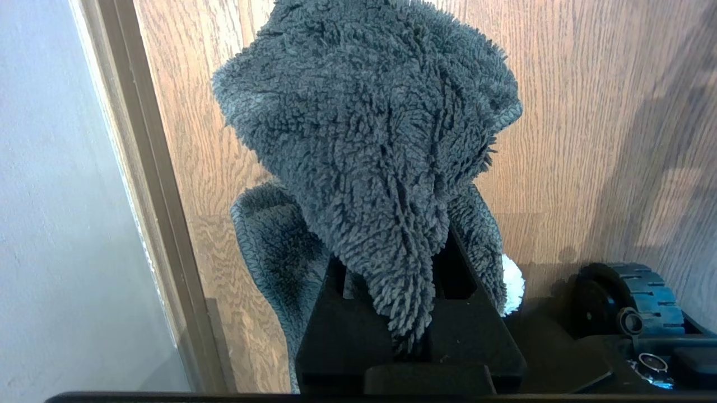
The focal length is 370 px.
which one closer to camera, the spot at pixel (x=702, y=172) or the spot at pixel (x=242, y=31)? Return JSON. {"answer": "spot at pixel (x=242, y=31)"}
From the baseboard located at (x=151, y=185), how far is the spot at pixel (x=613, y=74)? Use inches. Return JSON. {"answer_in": 22.4}
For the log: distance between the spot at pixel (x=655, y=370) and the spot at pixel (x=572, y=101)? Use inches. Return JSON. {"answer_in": 11.9}
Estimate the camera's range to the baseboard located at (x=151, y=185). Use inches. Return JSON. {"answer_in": 17.3}
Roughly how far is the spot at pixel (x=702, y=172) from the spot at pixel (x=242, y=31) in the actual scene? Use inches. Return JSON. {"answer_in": 24.0}
